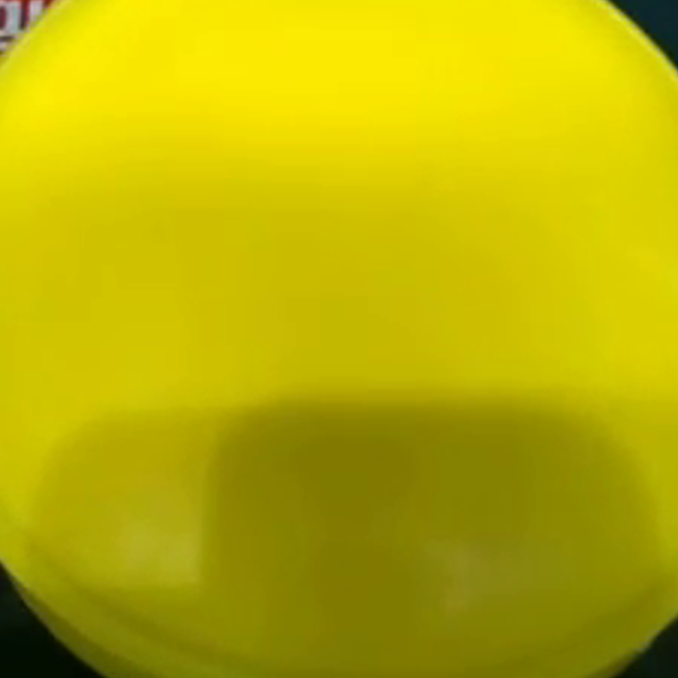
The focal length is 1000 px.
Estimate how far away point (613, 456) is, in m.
0.066
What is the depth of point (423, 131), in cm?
7.2
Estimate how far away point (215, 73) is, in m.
0.074
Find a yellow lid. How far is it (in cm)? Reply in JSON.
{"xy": [345, 311], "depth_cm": 6.8}
